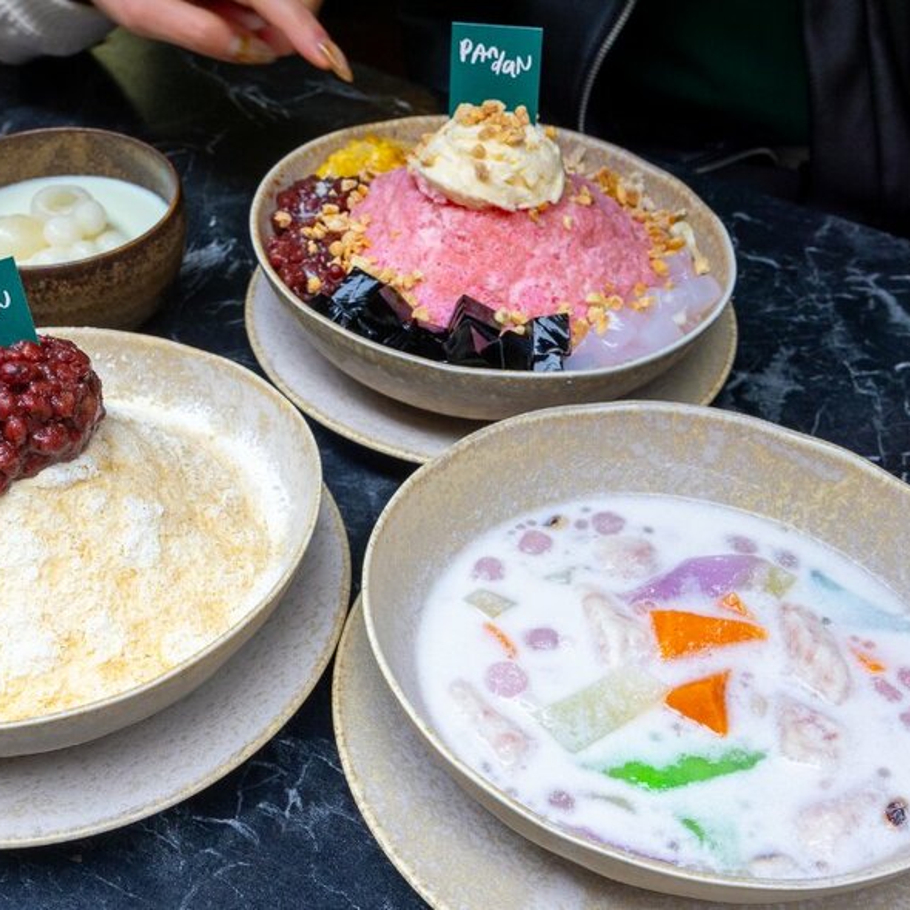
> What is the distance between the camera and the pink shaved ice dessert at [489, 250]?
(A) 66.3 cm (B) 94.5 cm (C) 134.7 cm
(A) 66.3 cm
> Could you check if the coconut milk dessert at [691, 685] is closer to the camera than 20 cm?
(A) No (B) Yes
(A) No
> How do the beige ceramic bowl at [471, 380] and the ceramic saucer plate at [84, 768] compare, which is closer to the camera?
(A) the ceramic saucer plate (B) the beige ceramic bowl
(A) the ceramic saucer plate
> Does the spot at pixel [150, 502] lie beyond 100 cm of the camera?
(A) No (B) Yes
(A) No
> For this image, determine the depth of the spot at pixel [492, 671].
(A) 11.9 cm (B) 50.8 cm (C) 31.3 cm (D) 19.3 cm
(B) 50.8 cm
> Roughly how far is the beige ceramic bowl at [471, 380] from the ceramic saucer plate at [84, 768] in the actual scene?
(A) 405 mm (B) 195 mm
(B) 195 mm
